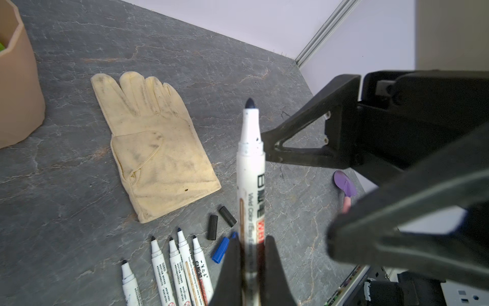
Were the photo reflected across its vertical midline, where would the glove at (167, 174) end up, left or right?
right
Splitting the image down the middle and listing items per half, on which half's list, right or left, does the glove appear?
left
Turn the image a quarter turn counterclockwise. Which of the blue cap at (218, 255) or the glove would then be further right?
the blue cap
